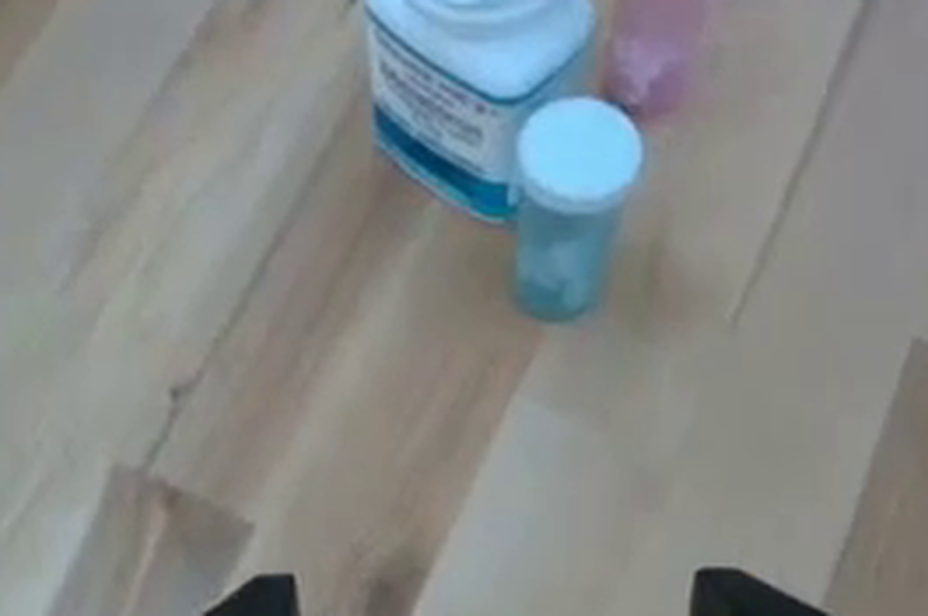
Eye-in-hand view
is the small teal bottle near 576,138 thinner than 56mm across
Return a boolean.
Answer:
true
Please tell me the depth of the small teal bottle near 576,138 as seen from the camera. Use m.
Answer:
0.245m
